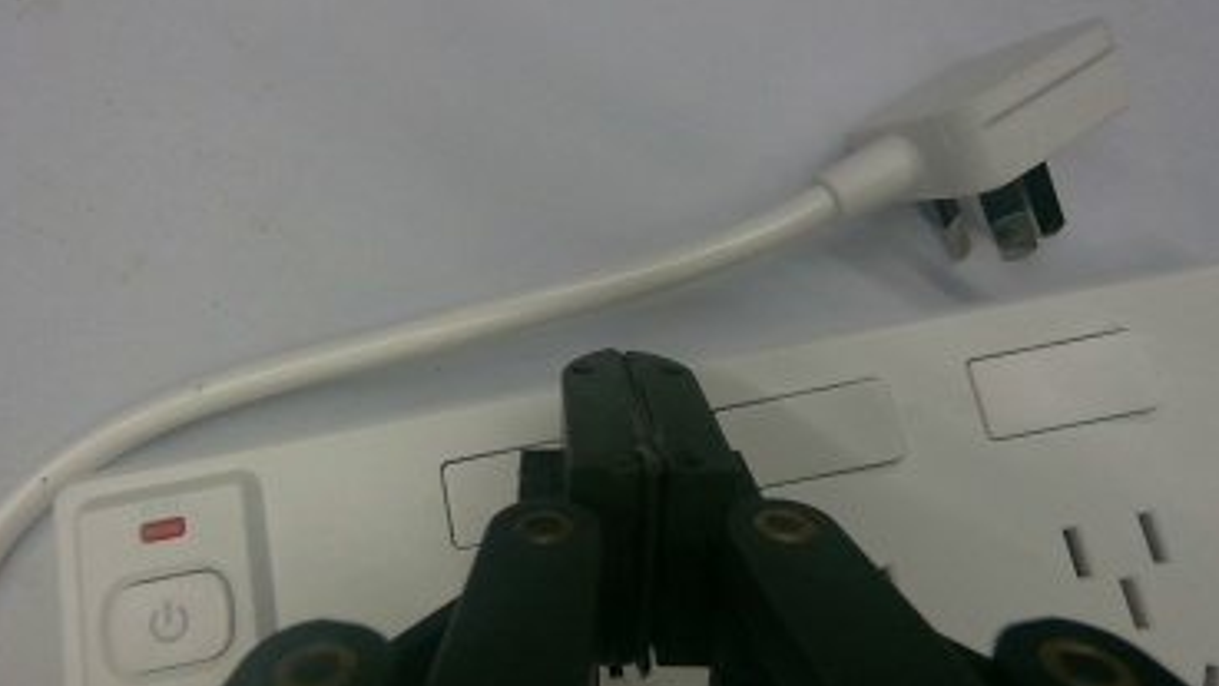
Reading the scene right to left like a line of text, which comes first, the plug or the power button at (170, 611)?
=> the plug
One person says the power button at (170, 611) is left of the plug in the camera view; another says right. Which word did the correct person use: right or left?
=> left
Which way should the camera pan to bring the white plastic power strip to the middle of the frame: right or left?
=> right
